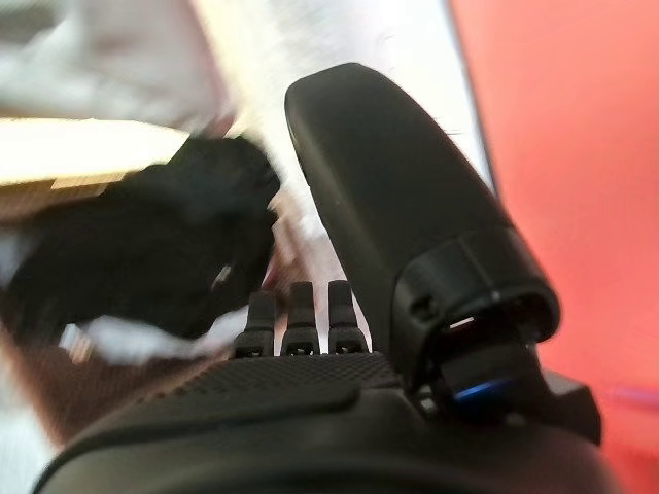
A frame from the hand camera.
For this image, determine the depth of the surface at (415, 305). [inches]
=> Close to 2.0in.
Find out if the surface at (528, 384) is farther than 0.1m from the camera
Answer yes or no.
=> No
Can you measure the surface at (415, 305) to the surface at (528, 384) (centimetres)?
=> About 2.0cm apart.
